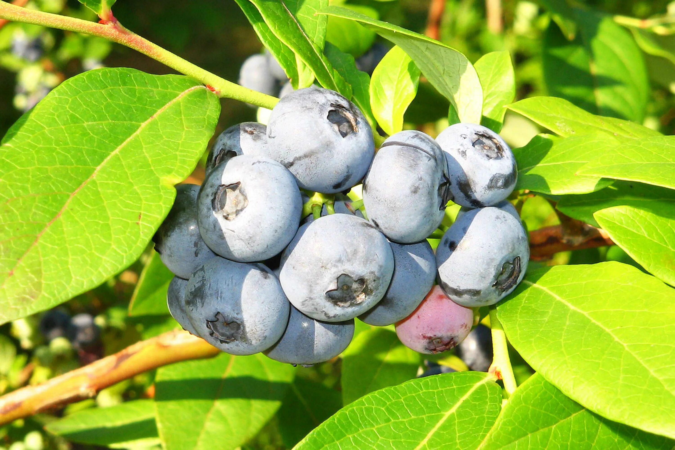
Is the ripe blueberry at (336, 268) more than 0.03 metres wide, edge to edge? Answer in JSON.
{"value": false}
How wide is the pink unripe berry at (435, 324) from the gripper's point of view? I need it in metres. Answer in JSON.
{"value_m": 0.012}
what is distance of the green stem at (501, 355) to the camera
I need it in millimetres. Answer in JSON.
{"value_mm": 147}
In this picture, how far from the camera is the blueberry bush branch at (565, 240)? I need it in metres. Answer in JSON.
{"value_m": 0.180}
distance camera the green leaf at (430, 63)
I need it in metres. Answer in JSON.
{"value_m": 0.149}
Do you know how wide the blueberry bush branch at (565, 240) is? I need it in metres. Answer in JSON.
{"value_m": 0.005}
